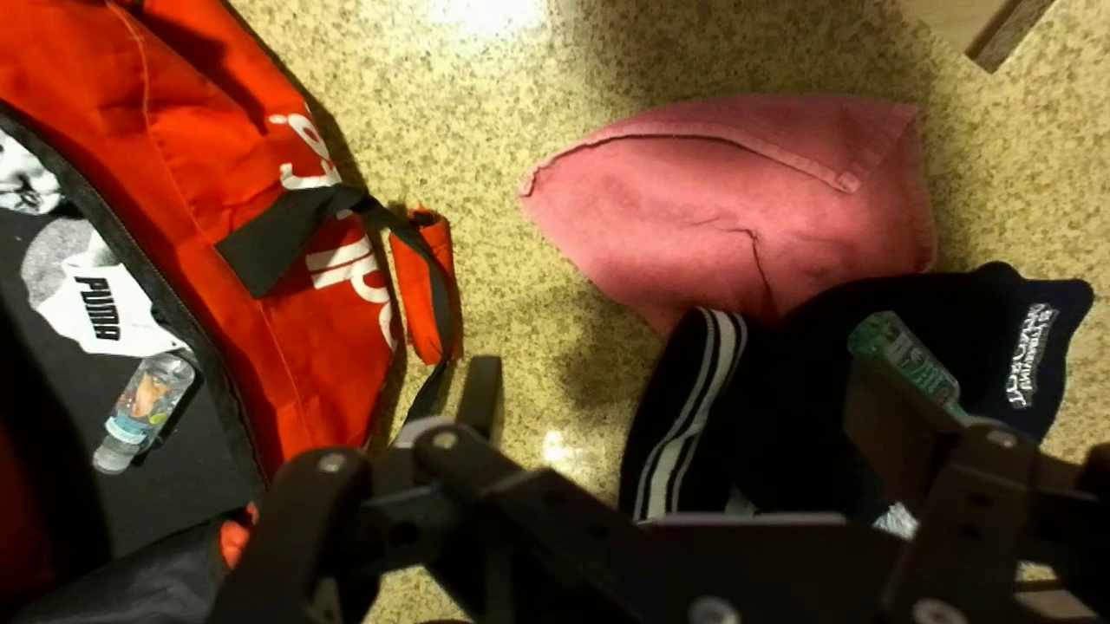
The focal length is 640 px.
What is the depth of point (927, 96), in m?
0.413
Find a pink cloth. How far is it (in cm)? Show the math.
Location: (738, 202)
Edge pixels: (549, 238), (924, 182)
Span in the image = sqrt((924 - 549)**2 + (238 - 182)**2) = 379 px
Real span ~ 25.4 cm
Distance from the camera = focal length * real span / span in the image = 640 * 25.4 / 379 = 42.9 cm
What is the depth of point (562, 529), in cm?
8.6
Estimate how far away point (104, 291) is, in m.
0.427
